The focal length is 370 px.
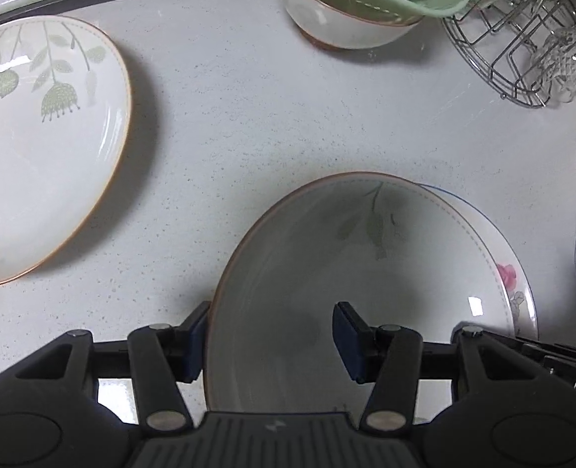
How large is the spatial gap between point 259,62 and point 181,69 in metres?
0.056

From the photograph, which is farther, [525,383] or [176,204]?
[176,204]

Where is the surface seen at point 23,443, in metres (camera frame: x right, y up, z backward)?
(-0.045, -0.036, -0.044)

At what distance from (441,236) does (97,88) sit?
0.744ft

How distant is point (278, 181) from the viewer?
0.231 meters

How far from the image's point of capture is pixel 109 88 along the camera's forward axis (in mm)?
194

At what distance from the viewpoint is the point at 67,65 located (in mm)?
200

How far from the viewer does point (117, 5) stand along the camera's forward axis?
238 millimetres

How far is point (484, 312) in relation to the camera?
0.201 metres

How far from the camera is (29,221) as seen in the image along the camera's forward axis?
187mm

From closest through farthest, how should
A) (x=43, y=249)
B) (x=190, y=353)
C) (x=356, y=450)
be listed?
(x=356, y=450) → (x=190, y=353) → (x=43, y=249)

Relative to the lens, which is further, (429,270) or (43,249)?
(429,270)

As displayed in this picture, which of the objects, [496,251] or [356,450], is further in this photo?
[496,251]

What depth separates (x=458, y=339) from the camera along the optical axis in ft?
0.323

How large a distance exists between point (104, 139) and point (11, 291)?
108mm

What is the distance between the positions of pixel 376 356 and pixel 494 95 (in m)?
0.318

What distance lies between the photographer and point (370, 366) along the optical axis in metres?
0.108

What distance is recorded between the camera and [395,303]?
21.0cm

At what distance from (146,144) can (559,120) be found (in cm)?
43.1

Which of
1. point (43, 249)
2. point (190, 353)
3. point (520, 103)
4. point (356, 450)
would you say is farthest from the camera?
point (520, 103)

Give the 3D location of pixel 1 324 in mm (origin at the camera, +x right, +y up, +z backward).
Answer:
(-168, -55, -168)

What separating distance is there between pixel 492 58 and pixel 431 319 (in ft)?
0.973

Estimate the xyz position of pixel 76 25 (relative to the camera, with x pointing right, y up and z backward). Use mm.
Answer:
(-137, 136, -188)
